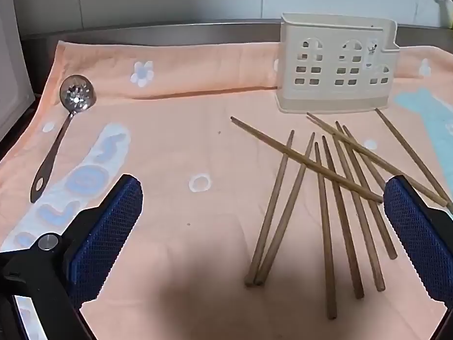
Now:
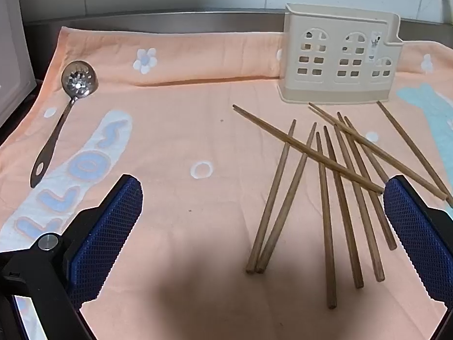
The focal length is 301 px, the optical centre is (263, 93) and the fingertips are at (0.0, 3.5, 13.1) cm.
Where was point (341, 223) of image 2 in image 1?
[340, 233]
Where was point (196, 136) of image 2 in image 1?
[194, 148]
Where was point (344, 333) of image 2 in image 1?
out of view
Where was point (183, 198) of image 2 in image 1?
[181, 211]
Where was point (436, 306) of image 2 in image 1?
[436, 311]
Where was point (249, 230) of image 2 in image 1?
[248, 242]
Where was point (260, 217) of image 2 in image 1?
[259, 229]
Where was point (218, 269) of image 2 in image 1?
[218, 281]
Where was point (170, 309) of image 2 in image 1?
[171, 321]
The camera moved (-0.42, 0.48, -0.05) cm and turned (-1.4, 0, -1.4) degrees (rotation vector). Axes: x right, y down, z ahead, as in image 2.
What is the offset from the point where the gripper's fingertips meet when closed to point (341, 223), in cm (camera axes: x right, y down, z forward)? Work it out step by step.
Match in image 1: (340, 233)
Lens distortion: too large to triangulate
Depth by eye ~ 26.8 cm
Right of the camera ~ 7.7 cm
Down from the camera ~ 12.7 cm
Offset = (right, down, depth) - fingertips = (7.7, 12.7, 26.8) - (0.0, 3.5, 13.1) = (7.7, 9.2, 13.7) cm
Would closing now pinch that exact spot? no
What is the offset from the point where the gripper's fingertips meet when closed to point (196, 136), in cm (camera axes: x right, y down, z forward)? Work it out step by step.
Match in image 1: (194, 148)
Lens distortion: small
Corrected for the turn = (194, 148) rotated by (1.4, 0, 1.4) degrees = (193, 139)
Shift in x = 193 - 196 = -3 px, too small to triangulate
Depth by eye ~ 37.9 cm
Right of the camera = (x - centre x) * depth / focal length = (196 - 263) * 37.9 / 301 = -8.4 cm
Down from the camera = (y - centre y) * depth / focal length = (136 - 93) * 37.9 / 301 = 5.4 cm
Offset = (right, down, depth) - fingertips = (-8.4, 5.4, 37.9) - (0.0, 3.5, 13.1) = (-8.4, 1.9, 24.8) cm
Would closing now pinch that exact spot? no
